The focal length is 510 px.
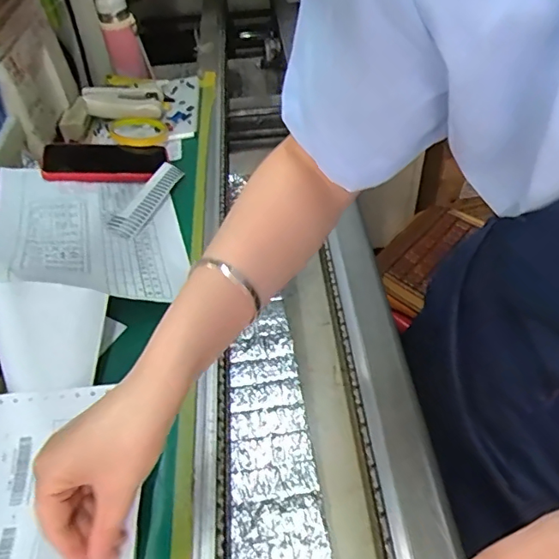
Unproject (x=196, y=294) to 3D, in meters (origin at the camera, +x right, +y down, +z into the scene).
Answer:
(-0.052, 0.010, 0.326)

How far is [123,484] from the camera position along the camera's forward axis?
0.985 ft

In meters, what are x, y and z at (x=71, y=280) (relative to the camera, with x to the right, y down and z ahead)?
(-0.202, 0.001, 0.500)

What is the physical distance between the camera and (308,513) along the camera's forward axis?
487mm

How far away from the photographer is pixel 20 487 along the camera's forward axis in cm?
40.3

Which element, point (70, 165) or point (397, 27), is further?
point (70, 165)

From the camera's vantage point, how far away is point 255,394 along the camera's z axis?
0.58 metres

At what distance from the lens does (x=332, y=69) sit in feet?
0.90

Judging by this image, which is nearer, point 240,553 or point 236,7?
point 240,553

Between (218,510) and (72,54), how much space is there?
0.96 meters

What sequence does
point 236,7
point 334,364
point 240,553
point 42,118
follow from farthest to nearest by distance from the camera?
point 236,7 → point 42,118 → point 334,364 → point 240,553

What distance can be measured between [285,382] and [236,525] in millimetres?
164

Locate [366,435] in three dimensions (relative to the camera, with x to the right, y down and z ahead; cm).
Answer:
(7.4, 13.3, 43.8)

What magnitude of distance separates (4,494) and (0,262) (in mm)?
234

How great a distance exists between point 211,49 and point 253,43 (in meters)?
0.42

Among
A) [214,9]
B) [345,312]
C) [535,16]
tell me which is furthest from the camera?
[214,9]

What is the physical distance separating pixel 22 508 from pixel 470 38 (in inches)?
16.76

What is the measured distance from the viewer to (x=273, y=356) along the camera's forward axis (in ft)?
2.02

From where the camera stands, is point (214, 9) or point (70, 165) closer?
point (70, 165)

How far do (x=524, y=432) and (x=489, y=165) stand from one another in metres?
0.24

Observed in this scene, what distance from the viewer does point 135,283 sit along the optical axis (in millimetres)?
526

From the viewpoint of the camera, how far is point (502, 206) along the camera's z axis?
0.30m

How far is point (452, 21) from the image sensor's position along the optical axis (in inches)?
7.92
